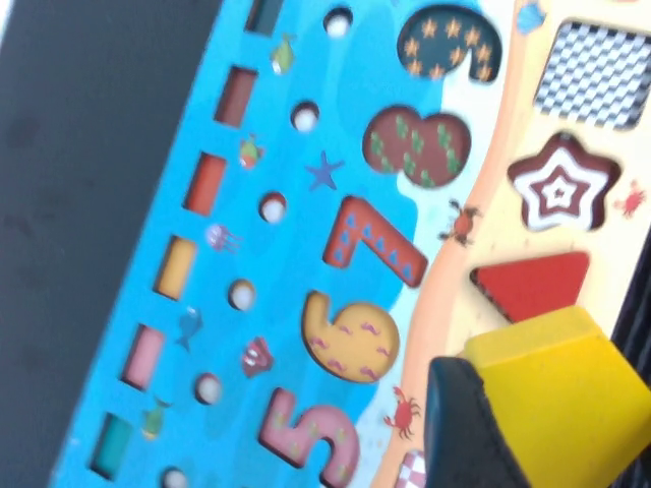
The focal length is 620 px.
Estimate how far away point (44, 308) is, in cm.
27.2
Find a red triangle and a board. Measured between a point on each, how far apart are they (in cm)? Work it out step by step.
Red triangle: at (529, 286), depth ~ 19.8 cm
Board: at (204, 255), depth ~ 24.5 cm
Difference across the image ~ 11.3 cm
Depth difference = 24.5 - 19.8 = 4.7 cm
Total distance = sqrt(difference across the image**2 + depth difference**2) = sqrt(11.3**2 + 4.7**2) = 12.2 cm
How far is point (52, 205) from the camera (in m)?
0.279
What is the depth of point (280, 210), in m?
0.238
